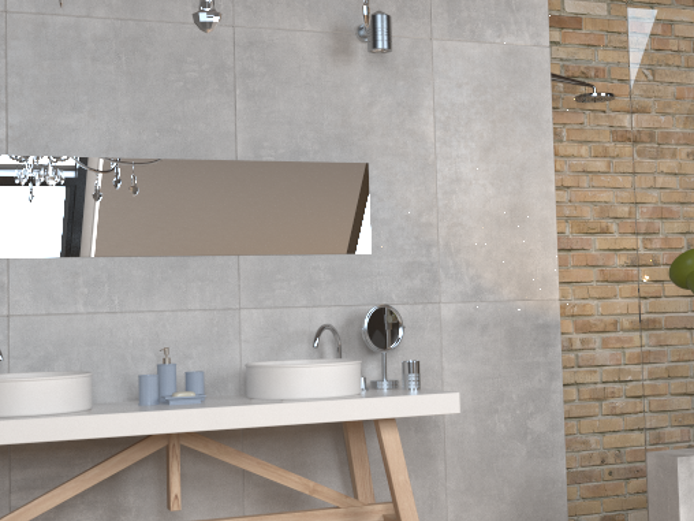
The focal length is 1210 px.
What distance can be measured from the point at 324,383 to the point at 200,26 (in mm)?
1783

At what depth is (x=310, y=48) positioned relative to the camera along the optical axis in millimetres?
4977

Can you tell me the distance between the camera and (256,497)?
15.8 feet

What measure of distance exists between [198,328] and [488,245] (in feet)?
4.28

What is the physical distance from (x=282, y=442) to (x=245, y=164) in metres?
1.11

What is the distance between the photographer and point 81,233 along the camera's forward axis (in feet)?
15.2

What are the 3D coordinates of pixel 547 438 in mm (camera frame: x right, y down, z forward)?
(872, 773, 5251)

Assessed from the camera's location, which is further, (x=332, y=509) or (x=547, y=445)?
(x=547, y=445)

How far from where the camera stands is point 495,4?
5.27 meters

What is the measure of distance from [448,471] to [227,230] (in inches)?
54.0

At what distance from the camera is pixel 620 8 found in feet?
19.6

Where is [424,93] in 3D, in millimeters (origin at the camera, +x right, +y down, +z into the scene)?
(330, -711, 5140)

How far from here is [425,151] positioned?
16.8ft

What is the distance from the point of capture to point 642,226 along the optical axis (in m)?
4.73

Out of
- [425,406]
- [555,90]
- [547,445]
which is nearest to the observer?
[425,406]

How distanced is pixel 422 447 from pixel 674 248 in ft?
4.33

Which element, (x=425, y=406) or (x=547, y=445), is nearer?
(x=425, y=406)

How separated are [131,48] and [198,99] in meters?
0.32

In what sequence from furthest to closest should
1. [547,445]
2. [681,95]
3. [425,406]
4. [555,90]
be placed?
[555,90] > [547,445] > [681,95] > [425,406]

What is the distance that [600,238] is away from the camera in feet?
19.3

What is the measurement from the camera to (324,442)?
4.91m

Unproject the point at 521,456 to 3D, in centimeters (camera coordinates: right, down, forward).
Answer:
(75, 84, 521)
